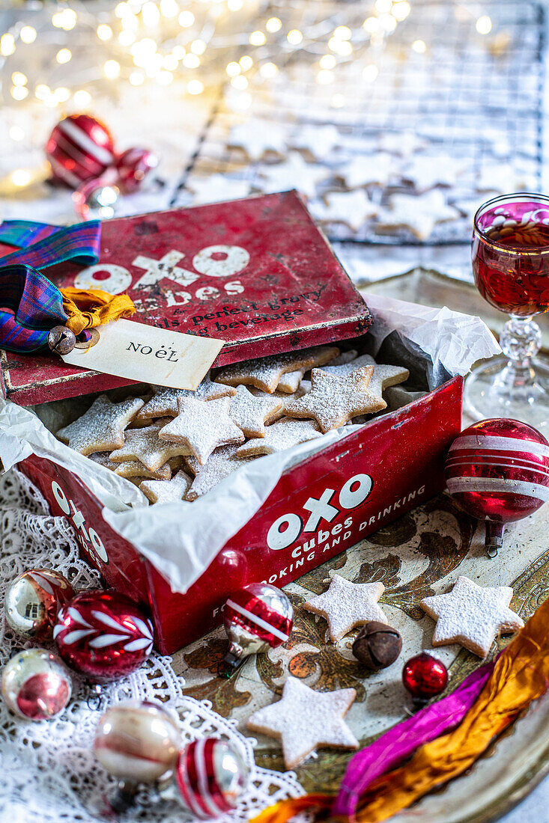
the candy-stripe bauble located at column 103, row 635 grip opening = 0.05 meters
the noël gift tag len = 0.09 meters
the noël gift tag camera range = 0.70 meters
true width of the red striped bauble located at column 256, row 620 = 0.04 meters
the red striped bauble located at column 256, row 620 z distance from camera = 0.63 meters
